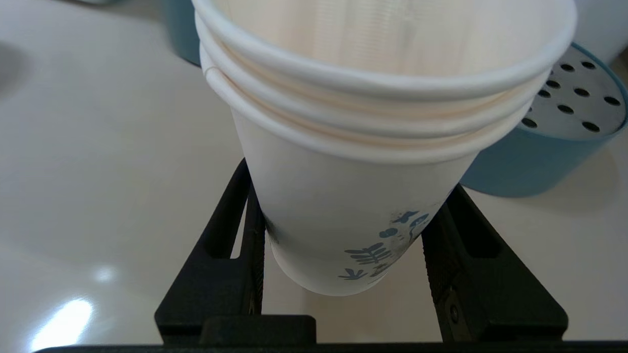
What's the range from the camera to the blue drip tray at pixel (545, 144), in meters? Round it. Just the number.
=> 0.17
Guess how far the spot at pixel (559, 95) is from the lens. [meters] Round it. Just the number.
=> 0.19
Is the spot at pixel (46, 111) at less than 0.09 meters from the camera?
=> no
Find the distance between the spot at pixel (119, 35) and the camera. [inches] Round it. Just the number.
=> 11
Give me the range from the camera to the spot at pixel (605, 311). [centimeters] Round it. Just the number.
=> 17
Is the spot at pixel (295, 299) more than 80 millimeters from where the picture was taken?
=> yes
